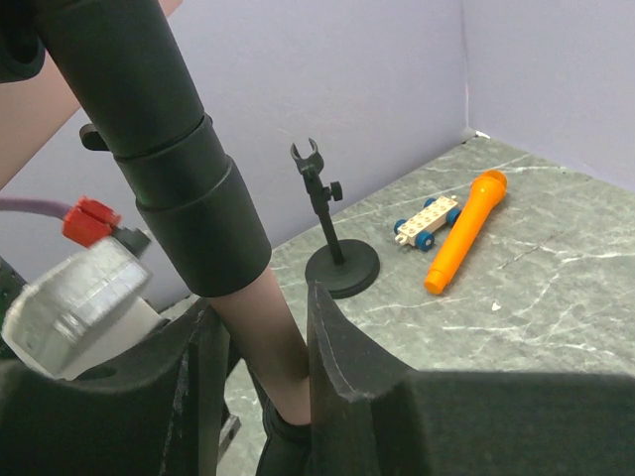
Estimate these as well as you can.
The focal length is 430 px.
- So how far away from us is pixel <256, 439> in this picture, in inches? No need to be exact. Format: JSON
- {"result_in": 20}
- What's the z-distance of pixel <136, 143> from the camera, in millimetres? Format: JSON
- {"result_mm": 81}
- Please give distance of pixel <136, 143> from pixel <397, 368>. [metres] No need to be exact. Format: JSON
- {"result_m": 0.06}
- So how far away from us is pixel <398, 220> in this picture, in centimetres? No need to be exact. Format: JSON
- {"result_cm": 68}
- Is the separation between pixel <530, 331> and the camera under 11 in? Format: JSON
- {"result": false}
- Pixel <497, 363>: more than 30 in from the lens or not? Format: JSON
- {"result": false}
